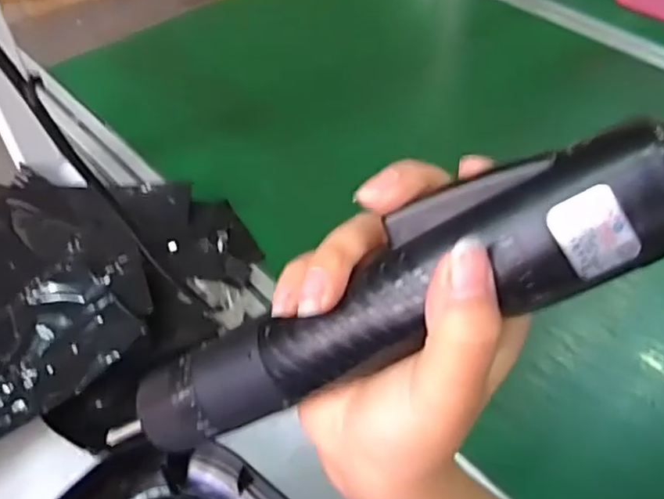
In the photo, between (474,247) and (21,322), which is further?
(21,322)

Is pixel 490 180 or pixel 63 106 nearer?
pixel 490 180

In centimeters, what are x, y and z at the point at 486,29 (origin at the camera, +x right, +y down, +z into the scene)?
(24.2, -34.5, 99.0)

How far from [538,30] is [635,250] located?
871mm

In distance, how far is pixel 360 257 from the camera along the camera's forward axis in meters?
0.20

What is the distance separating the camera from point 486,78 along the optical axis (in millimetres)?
1034

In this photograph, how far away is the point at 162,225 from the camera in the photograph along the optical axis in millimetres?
590

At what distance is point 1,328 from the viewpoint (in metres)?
0.50

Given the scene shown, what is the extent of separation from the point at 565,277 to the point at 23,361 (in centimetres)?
44.4

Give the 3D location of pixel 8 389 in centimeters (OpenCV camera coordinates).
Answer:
(-24.7, 10.7, 47.3)

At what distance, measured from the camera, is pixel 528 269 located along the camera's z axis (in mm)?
168

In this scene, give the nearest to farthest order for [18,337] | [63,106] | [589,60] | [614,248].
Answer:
[614,248] < [18,337] < [63,106] < [589,60]

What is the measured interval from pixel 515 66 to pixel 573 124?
0.421 feet

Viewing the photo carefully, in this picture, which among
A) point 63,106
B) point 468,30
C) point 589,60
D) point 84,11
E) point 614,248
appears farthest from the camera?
point 84,11

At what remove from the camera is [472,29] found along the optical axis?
1.00m

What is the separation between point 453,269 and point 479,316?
15mm

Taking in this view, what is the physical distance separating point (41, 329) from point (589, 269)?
0.45 metres

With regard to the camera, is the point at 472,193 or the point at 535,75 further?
the point at 535,75

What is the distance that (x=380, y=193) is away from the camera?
0.18 meters

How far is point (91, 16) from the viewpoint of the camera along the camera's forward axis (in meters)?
2.48

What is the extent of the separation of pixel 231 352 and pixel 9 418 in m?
0.34

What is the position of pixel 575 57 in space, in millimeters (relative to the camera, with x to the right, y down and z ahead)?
(352, -278, 918)

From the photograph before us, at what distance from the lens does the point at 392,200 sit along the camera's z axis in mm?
183
